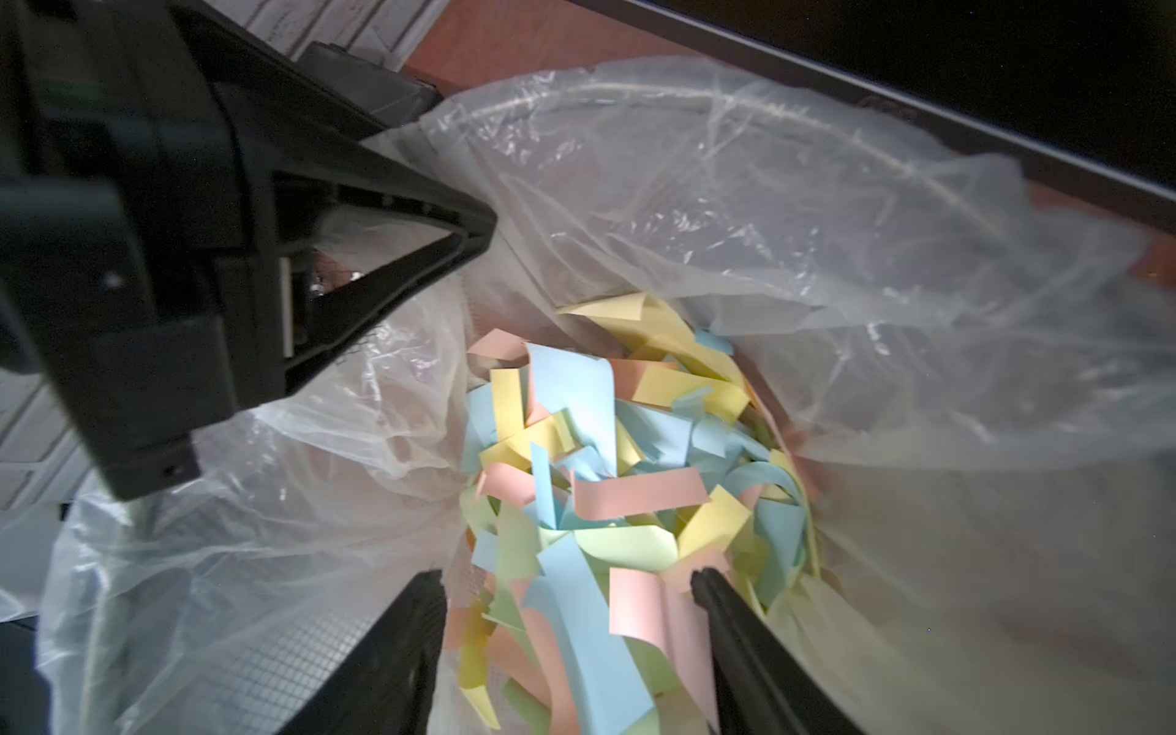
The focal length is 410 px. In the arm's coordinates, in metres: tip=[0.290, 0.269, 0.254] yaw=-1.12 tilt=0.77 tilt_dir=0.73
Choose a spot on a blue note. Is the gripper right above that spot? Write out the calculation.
Blue note: at (569, 588)
Going straight down, the gripper lands at: (625, 542)
Error right in the image ~ -0.023 m
Error up in the image ~ -0.017 m
Image right, in the arm's axes = (cos(yaw), sin(yaw)) = (cos(-1.12), sin(-1.12)) = (0.436, -0.900)
Image up, in the arm's axes = (-sin(yaw), cos(yaw)) = (0.900, 0.436)
Move = error right * image right + error up * image up = -0.023 * (0.436, -0.900) + (-0.017) * (0.900, 0.436) = (-0.025, 0.013) m
Goal = tip + move = (0.290, 0.269) + (-0.025, 0.013) = (0.265, 0.282) m
Distance to move = sqrt((-0.025)**2 + 0.013**2) = 0.028 m
Lined up (within 0.02 m)? 0.028 >= 0.02, so no
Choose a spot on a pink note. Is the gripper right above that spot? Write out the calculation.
Pink note: at (639, 493)
Going straight down, the gripper lands at: (625, 542)
Error right in the image ~ 0.006 m
Error up in the image ~ 0.020 m
Image right, in the arm's axes = (cos(yaw), sin(yaw)) = (cos(-1.12), sin(-1.12)) = (0.436, -0.900)
Image up, in the arm's axes = (-sin(yaw), cos(yaw)) = (0.900, 0.436)
Move = error right * image right + error up * image up = 0.006 * (0.436, -0.900) + 0.020 * (0.900, 0.436) = (0.021, 0.003) m
Goal = tip + move = (0.290, 0.269) + (0.021, 0.003) = (0.311, 0.272) m
Distance to move = sqrt(0.021**2 + 0.003**2) = 0.021 m
Lined up (within 0.02 m)? 0.021 >= 0.02, so no
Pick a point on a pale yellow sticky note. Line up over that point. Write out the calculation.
Pale yellow sticky note: at (716, 524)
Going straight down, the gripper lands at: (625, 542)
Error right in the image ~ 0.041 m
Error up in the image ~ 0.008 m
Image right, in the arm's axes = (cos(yaw), sin(yaw)) = (cos(-1.12), sin(-1.12)) = (0.436, -0.900)
Image up, in the arm's axes = (-sin(yaw), cos(yaw)) = (0.900, 0.436)
Move = error right * image right + error up * image up = 0.041 * (0.436, -0.900) + 0.008 * (0.900, 0.436) = (0.025, -0.033) m
Goal = tip + move = (0.290, 0.269) + (0.025, -0.033) = (0.315, 0.236) m
Distance to move = sqrt(0.025**2 + (-0.033)**2) = 0.041 m
Lined up before the move (within 0.02 m)? 0.041 >= 0.02, so no
